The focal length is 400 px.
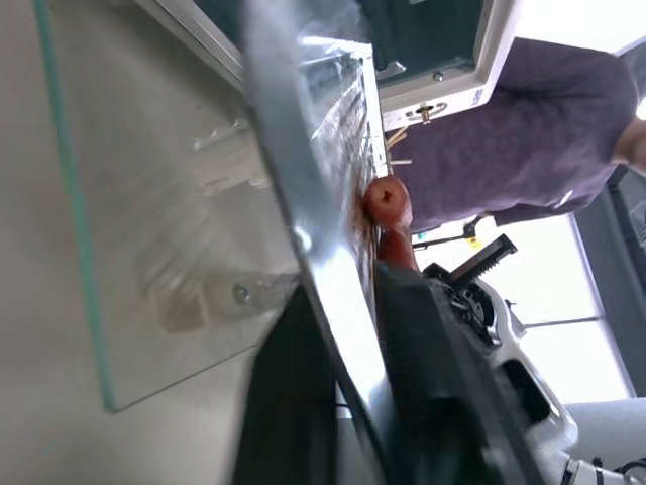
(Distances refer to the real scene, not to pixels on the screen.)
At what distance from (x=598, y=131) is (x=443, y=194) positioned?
367mm

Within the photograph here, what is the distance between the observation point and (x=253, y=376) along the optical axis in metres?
0.065

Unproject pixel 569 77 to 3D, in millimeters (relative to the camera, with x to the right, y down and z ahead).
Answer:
(546, -369, 869)

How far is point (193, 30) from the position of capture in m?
0.237

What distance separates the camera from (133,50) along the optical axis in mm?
203

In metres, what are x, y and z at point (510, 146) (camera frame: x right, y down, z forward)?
(0.426, -0.223, 0.899)

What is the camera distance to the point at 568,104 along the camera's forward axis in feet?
2.908

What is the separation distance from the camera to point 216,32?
24.5 centimetres

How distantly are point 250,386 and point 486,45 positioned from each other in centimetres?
32.5

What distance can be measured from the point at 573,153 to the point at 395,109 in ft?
2.487

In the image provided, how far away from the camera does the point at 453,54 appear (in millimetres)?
314

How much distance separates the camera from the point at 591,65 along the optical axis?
2.814ft

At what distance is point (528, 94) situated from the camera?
2.950 ft

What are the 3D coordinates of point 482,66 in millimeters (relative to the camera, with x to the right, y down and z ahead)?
(129, -143, 317)

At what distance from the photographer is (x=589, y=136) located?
89.2 centimetres
